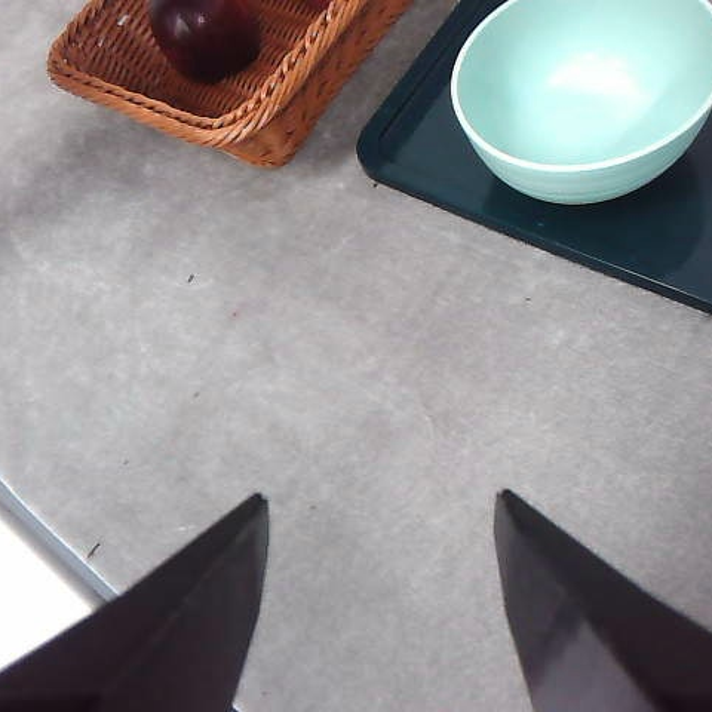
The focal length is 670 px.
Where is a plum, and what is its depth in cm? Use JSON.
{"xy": [206, 31], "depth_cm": 41.4}
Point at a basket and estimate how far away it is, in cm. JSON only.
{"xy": [248, 111], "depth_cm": 34.8}
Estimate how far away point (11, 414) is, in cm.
39.1
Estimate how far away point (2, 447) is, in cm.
38.3
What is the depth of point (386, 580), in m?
0.289
